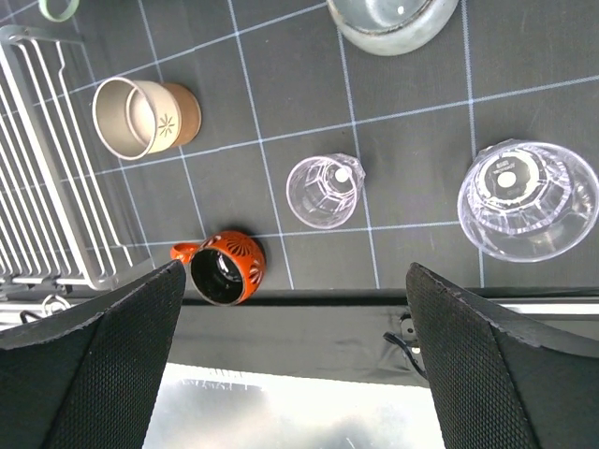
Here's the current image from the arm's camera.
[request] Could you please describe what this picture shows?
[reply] A gripper's two dark jaws reach over a dark surface marked with a grid of light lines, where cups, clear containers, a bowl-like object and a white wire rack are set out.
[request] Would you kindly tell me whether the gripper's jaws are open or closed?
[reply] They are open.
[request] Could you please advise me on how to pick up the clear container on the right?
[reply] Grip it gently by its sides or rim, as it may be fragile.
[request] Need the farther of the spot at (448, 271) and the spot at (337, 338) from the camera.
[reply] the spot at (337, 338)
